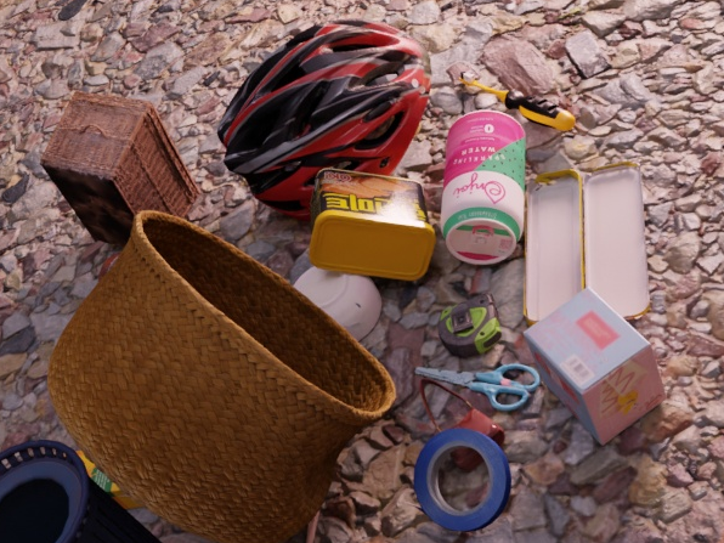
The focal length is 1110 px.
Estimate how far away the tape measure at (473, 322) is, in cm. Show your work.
Edges: (438, 336), (497, 312)
True size parallel to the image plane ≈ 6.5 cm
Size in the image = √((497 − 438)² + (336 − 312)²) = 64 px
Distance = focal length × true size ÷ size in the image = 1110 × 6.5 ÷ 64 = 112.7 cm
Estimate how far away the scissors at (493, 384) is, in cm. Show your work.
Edges: (415, 374), (536, 369)
True size parallel to the image plane ≈ 12.1 cm
Size in the image = √((536 − 415)² + (374 − 369)²) = 121 px
Distance = focal length × true size ÷ size in the image = 1110 × 12.1 ÷ 121 = 111.0 cm
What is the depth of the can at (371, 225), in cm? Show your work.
Edges: (310, 234), (436, 234)
True size parallel to the image plane ≈ 13.8 cm
Size in the image = 436 − 310 = 126 px
Distance = focal length × true size ÷ size in the image = 1110 × 13.8 ÷ 126 = 121.6 cm
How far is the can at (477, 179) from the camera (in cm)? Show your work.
Edges: (481, 110), (480, 266)
True size parallel to the image plane ≈ 17.1 cm
Size in the image = √((481 − 480)² + (266 − 110)²) = 156 px
Distance = focal length × true size ÷ size in the image = 1110 × 17.1 ÷ 156 = 121.7 cm
